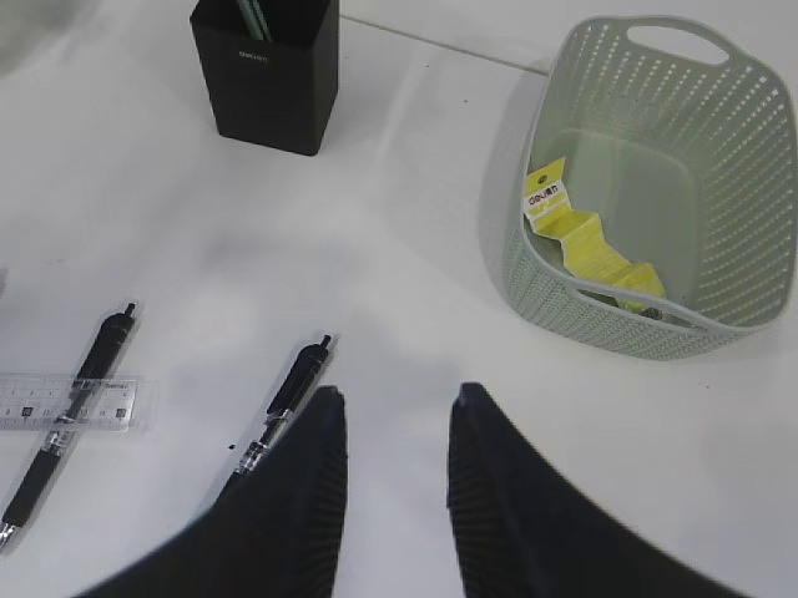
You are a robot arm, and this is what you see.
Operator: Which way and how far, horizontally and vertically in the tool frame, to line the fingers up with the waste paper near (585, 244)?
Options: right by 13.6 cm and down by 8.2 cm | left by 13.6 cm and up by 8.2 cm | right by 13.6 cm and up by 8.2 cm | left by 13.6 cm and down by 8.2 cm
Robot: right by 13.6 cm and down by 8.2 cm
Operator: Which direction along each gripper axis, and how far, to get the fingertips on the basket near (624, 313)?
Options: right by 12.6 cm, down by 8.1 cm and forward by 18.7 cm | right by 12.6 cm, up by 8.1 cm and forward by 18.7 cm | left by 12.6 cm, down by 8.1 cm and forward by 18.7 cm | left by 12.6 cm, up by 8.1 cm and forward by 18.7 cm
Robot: right by 12.6 cm, down by 8.1 cm and forward by 18.7 cm
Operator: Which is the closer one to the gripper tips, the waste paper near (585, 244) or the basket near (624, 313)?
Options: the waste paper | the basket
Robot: the basket
